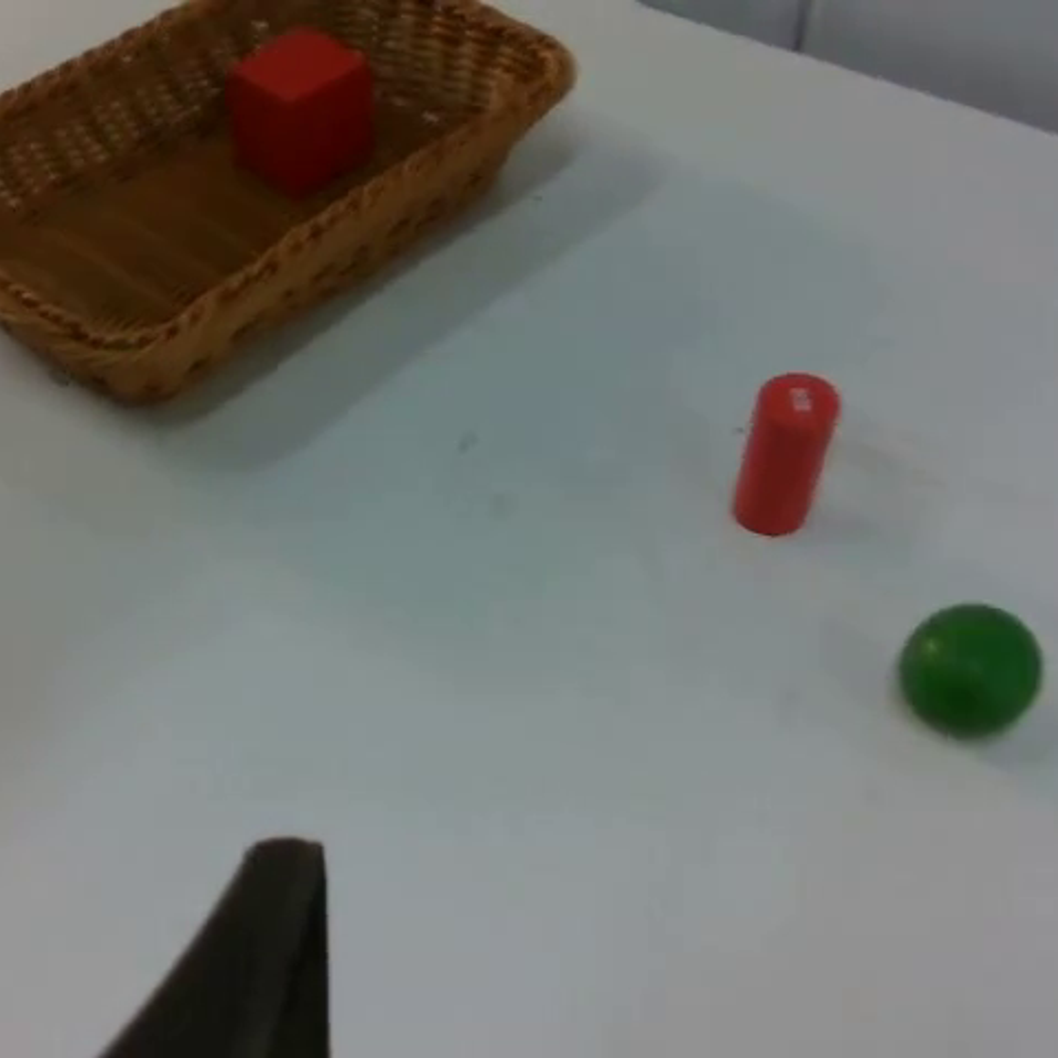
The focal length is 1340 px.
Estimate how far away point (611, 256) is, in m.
0.639
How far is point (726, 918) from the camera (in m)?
0.416
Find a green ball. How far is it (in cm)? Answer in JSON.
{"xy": [970, 668], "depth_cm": 43.4}
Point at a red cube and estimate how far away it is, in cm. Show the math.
Pixel: (298, 104)
Edge pixels: (236, 143), (372, 75)
Apparent size = √((372 - 236)² + (143 - 75)²) = 152 px
Actual size ≈ 7.4 cm
Distance = focal length × actual size / apparent size = 1340 × 7.4 / 152 = 65.2 cm
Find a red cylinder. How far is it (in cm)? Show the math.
Pixel: (783, 455)
Edge pixels: (758, 531), (808, 374)
Apparent size = √((808 - 758)² + (531 - 374)²) = 165 px
Actual size ≈ 6.4 cm
Distance = focal length × actual size / apparent size = 1340 × 6.4 / 165 = 52.0 cm
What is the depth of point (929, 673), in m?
0.442
